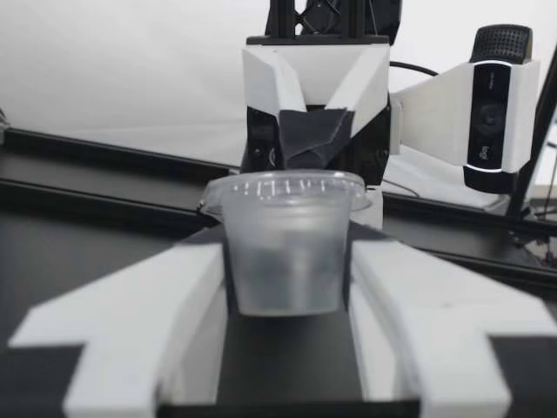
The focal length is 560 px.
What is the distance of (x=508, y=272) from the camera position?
23.35 inches

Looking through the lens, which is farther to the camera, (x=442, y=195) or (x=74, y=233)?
(x=442, y=195)

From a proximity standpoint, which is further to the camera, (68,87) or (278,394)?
(68,87)

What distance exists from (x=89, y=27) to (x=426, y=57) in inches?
18.93

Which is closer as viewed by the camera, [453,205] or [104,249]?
[104,249]

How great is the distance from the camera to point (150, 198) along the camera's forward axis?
635 millimetres

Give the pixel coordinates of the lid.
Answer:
(283, 185)

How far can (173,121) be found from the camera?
85.9cm

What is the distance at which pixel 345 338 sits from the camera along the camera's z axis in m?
0.451

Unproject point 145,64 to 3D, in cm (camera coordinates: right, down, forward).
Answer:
(-22.1, -20.8, 81.7)

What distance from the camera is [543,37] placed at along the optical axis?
774mm

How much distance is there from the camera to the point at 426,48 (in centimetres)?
79.4

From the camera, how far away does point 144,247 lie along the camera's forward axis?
527mm

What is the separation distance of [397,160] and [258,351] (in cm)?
54.8

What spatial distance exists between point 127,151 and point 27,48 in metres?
0.221

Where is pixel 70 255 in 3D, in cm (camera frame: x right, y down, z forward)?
(-19.9, 4.4, 49.2)

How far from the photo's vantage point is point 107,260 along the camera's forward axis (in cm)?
49.5

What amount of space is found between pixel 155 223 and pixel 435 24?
481 mm
